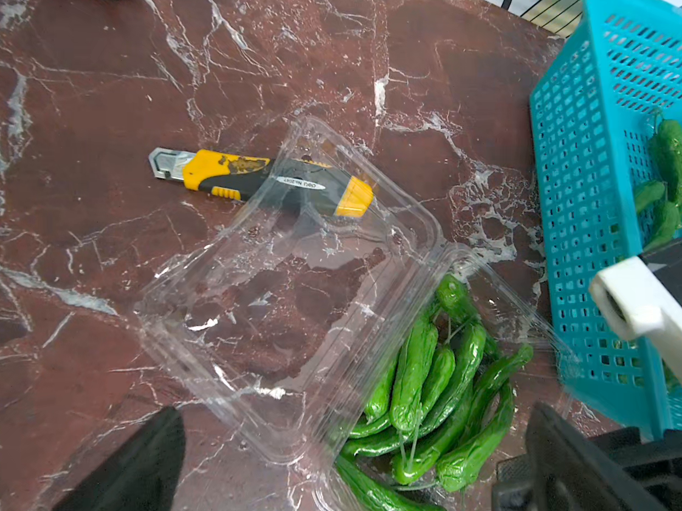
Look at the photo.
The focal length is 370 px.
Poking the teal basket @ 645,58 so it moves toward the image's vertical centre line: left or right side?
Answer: Right
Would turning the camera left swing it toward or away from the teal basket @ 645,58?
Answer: Away from
